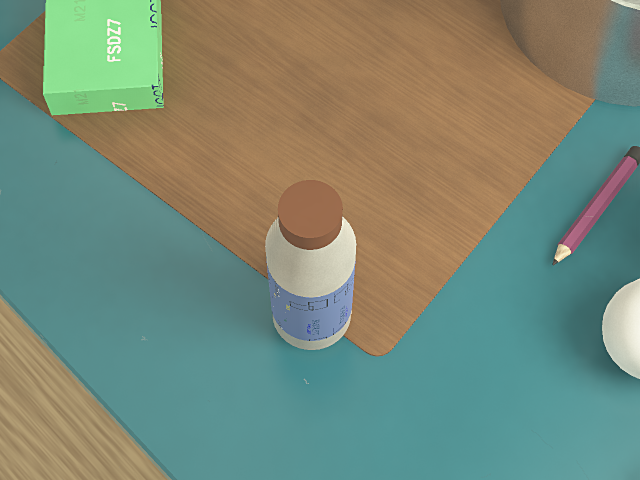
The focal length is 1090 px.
How far does the bottle at (311, 266) sit from point (131, 395) (mm)?
149

Along the viewing direction, how far away is the bottle at (311, 266) (mm)?
519

What distance is there between the pencil at (598, 204) and the box at (102, 56) (mm)?
310

Judging by depth only, is point (267, 248) nearer to the viewer than point (536, 106)?
Yep

